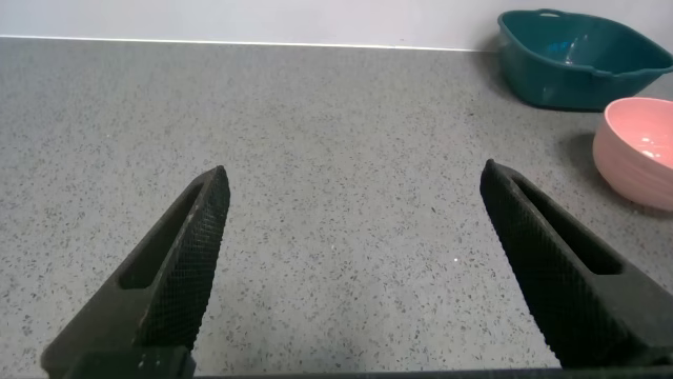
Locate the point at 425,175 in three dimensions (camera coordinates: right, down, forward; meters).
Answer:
(0.109, -0.015, 0.388)

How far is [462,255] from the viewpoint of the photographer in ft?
1.028

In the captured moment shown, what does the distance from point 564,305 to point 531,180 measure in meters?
0.358

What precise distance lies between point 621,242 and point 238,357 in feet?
1.216

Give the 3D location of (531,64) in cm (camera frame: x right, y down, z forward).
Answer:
(27.3, -16.7, 45.6)

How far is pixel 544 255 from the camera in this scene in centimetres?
8.7

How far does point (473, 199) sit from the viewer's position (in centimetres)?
36.4

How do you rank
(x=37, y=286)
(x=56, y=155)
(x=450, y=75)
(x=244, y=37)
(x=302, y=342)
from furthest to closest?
(x=244, y=37) > (x=450, y=75) > (x=56, y=155) > (x=37, y=286) > (x=302, y=342)

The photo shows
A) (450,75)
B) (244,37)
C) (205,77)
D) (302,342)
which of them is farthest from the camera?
(244,37)

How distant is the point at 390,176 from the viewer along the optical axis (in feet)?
1.259

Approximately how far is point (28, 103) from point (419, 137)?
0.524m

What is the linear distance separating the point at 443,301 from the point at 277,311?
13.6 cm

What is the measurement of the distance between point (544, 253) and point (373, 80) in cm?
48.9

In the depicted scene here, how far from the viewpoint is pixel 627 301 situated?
6.9 cm

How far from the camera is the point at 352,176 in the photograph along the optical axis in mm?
381

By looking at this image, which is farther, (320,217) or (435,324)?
(320,217)

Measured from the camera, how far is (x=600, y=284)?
0.072 metres

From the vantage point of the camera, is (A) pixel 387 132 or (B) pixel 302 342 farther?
(A) pixel 387 132

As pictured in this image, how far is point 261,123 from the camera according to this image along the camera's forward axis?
0.444 metres

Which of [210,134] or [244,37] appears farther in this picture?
[244,37]

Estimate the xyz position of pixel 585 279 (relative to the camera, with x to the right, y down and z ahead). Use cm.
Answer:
(5.6, 2.0, 7.4)

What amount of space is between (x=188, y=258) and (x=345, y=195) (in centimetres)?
27.9

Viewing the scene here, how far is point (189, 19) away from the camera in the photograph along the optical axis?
587mm
